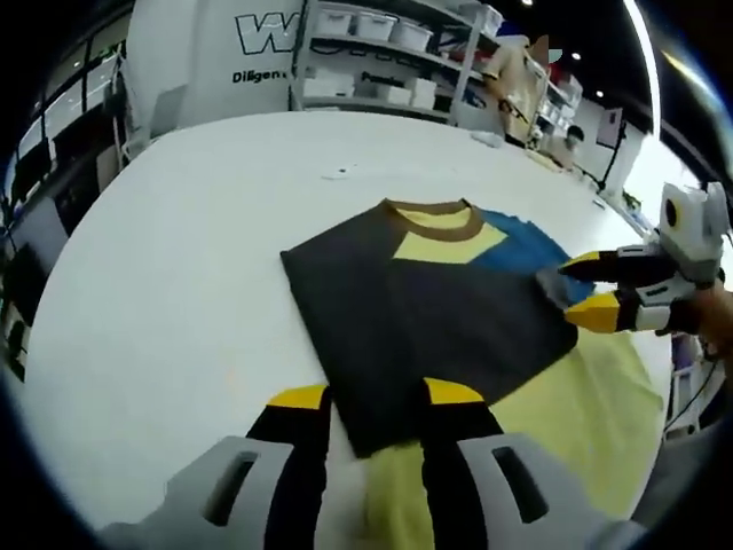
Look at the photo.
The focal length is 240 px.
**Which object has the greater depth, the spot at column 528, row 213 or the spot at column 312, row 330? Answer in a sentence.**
The spot at column 528, row 213 is farther.

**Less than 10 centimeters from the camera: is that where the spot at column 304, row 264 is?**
No

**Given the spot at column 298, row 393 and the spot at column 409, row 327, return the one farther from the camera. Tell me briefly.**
The spot at column 409, row 327, I'd say.

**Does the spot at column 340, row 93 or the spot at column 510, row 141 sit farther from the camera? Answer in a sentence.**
That's the spot at column 340, row 93.

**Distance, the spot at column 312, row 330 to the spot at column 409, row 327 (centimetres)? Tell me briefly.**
Close to 6.1 centimeters.

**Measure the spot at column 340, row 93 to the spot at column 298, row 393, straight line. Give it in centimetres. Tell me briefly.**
Estimated: 221.0 centimeters.

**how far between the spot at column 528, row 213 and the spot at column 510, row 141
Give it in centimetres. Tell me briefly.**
Close to 123.0 centimeters.

